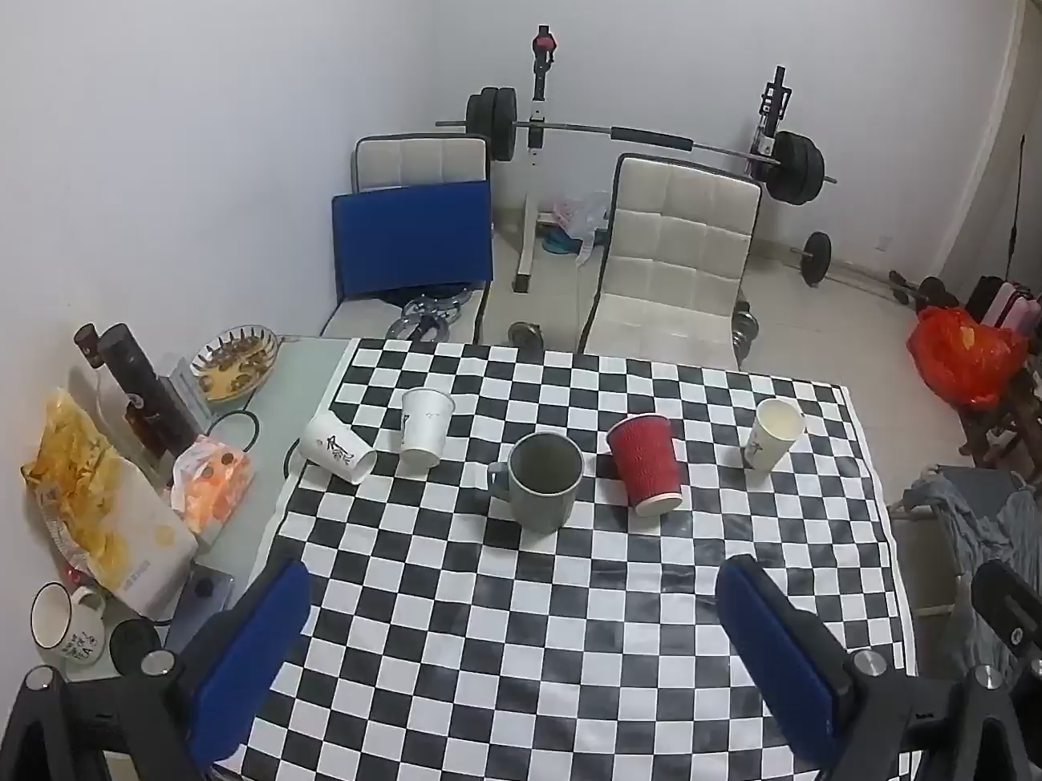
Question: From the camera's view, which side of the white printed cup at pixel 330,443 should you push, left or right, to slide it away from the grey mug at pixel 540,476?
Answer: right

Question: Is the list [the grey mug at pixel 540,476, the white printed cup at pixel 330,443] already sorted by image x from largest to smallest, with x growing rightward?
Answer: yes

